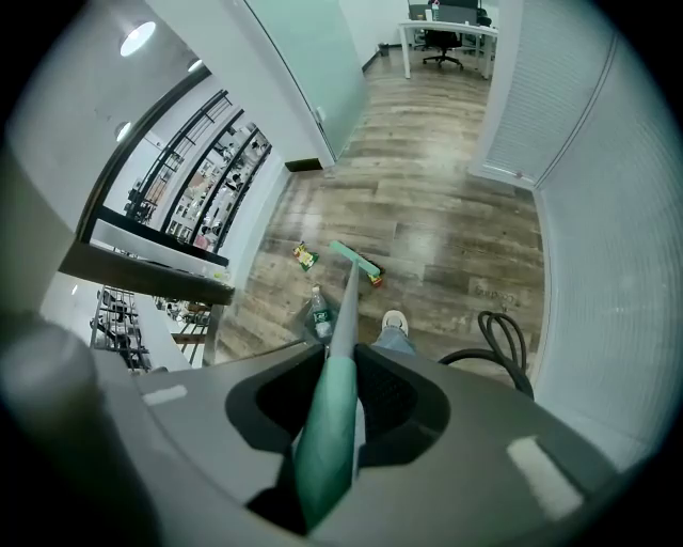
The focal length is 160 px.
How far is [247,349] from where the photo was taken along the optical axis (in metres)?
0.885

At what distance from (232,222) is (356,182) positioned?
0.951 metres

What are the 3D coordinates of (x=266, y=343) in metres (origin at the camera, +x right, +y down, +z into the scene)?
(-0.444, 0.440, 0.854)

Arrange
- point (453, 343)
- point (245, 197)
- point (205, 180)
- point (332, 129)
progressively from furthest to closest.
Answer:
point (205, 180), point (245, 197), point (332, 129), point (453, 343)

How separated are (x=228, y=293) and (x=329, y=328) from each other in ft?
2.572

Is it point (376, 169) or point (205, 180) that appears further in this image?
point (205, 180)

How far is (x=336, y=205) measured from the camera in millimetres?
948

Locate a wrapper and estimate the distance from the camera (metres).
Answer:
[305, 256], 0.886 metres

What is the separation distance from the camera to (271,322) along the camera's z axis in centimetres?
87.8

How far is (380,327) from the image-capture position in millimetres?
695

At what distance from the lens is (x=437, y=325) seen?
2.041 feet

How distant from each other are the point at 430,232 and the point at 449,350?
557mm

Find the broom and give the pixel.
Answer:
[345, 303]

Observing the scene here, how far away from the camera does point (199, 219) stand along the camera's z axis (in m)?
0.753

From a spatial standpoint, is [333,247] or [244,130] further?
[244,130]

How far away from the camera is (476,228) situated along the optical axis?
0.661 meters

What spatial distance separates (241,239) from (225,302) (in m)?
0.458

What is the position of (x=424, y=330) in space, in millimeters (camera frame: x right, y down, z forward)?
(359, 269, 634)

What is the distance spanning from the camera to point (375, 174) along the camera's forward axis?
3.041ft
